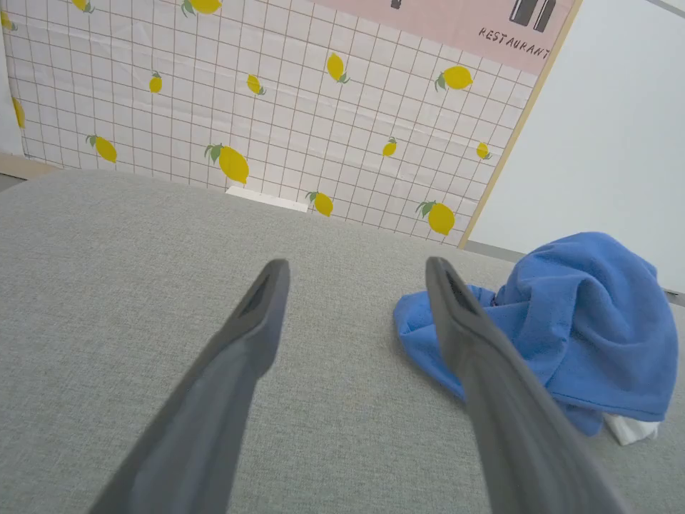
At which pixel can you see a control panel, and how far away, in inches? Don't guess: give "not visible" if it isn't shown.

not visible

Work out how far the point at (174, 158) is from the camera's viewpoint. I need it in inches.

Close to 35.7 in.

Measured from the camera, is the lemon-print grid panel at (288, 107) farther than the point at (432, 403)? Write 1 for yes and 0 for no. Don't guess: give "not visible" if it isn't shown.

1

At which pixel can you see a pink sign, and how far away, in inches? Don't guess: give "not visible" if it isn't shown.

(511, 43), 29.4 in

